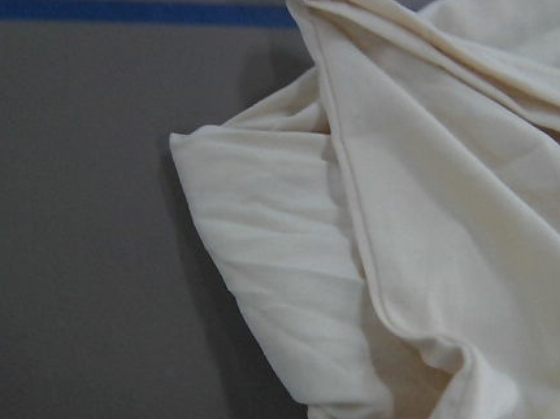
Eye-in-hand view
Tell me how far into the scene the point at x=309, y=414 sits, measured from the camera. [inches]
That's 8.5 in.
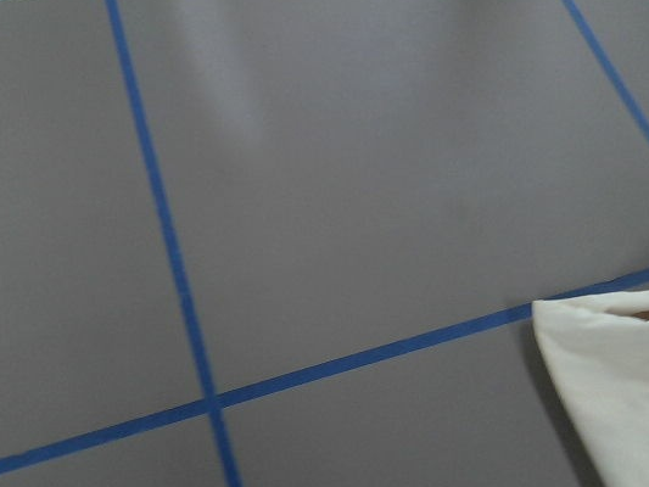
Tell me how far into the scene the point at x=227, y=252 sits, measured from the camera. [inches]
That's 16.7 in.
